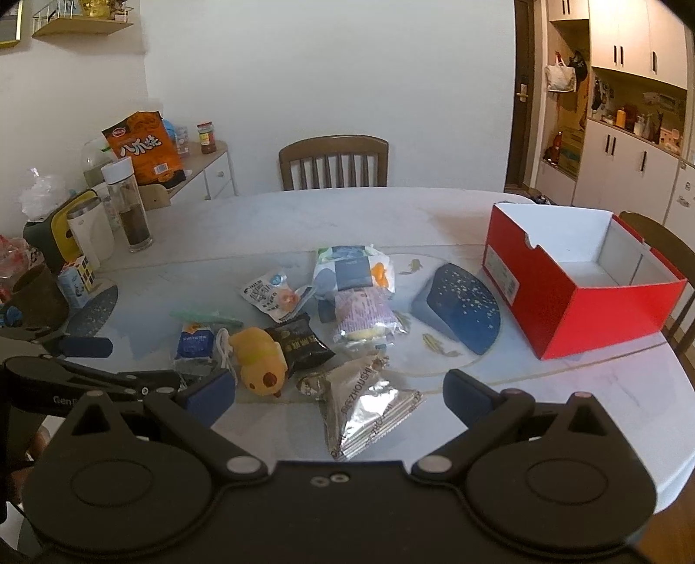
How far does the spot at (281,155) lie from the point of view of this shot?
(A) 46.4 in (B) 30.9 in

A

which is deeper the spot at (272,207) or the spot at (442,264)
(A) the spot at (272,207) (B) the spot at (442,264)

A

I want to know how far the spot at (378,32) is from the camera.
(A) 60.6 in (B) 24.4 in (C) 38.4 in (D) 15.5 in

C

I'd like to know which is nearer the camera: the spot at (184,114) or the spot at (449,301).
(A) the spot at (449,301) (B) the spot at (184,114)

A

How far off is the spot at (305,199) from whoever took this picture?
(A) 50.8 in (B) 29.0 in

B

